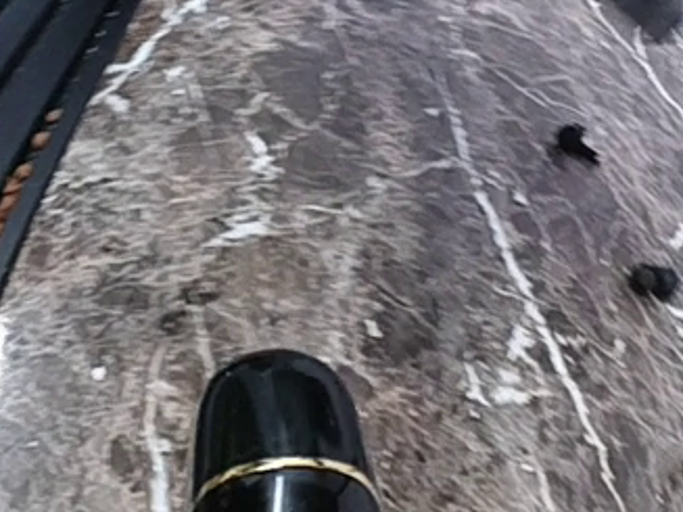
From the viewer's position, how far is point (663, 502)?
260mm

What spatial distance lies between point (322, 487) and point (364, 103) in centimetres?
32.5

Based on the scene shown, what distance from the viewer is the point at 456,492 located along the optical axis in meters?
0.238

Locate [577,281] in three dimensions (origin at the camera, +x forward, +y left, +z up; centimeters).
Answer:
(33.3, -11.4, -1.3)

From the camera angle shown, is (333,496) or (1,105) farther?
(1,105)

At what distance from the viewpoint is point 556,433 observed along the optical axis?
269mm

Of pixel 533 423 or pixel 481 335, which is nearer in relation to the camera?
pixel 533 423

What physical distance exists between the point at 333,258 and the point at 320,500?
0.743 ft

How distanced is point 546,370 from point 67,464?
0.624 ft

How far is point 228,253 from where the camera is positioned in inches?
10.93

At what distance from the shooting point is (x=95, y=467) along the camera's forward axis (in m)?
0.203

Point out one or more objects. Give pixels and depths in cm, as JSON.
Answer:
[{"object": "glossy black charging case", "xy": [280, 508], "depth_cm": 6.7}]

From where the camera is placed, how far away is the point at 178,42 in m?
0.364

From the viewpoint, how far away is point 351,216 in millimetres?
314

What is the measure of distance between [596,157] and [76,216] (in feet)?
0.980

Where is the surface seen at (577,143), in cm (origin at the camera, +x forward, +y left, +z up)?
(40.8, -14.1, 6.6)

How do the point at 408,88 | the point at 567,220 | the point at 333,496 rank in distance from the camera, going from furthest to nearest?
the point at 408,88 → the point at 567,220 → the point at 333,496

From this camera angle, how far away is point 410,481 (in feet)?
0.773
